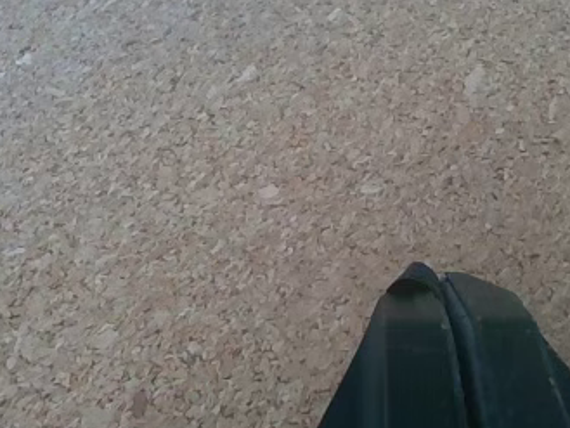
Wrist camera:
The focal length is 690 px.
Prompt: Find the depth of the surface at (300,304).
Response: Roughly 11.2 centimetres.

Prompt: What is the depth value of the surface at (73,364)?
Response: Roughly 11.7 centimetres.

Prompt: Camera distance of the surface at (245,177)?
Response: Roughly 13.4 centimetres.

